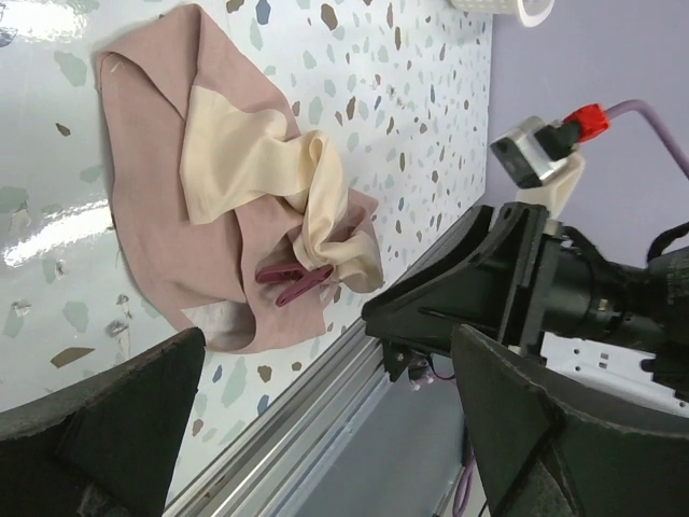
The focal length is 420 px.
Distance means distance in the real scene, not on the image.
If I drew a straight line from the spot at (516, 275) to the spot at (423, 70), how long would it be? Best guess: 306 mm.
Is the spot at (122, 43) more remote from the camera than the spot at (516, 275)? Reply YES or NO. NO
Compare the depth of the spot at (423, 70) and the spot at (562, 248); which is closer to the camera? I'd say the spot at (562, 248).
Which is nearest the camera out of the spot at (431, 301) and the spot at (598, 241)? It looks like the spot at (431, 301) is nearer.
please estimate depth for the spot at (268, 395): Close to 328 mm.
